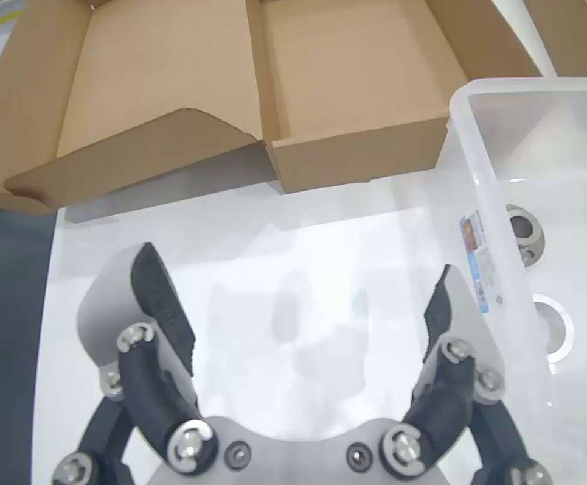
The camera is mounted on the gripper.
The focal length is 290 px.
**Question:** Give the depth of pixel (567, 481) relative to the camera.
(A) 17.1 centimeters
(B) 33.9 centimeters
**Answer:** A

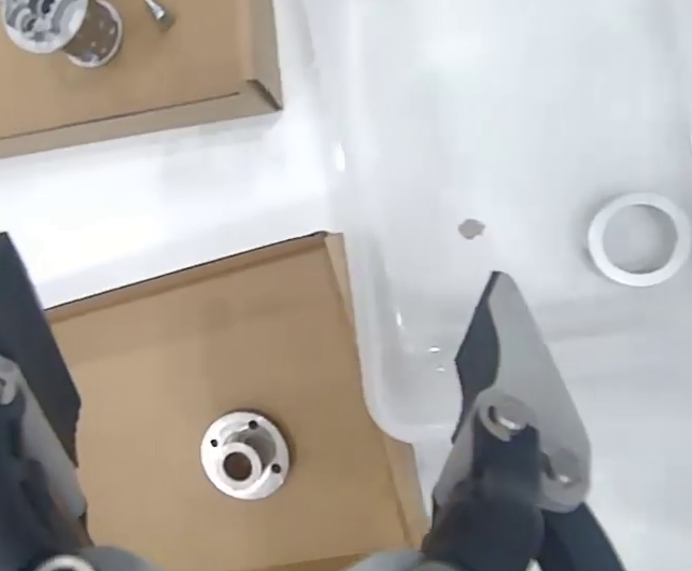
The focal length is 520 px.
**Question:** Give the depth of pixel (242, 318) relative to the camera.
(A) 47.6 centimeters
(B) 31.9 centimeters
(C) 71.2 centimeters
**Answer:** B

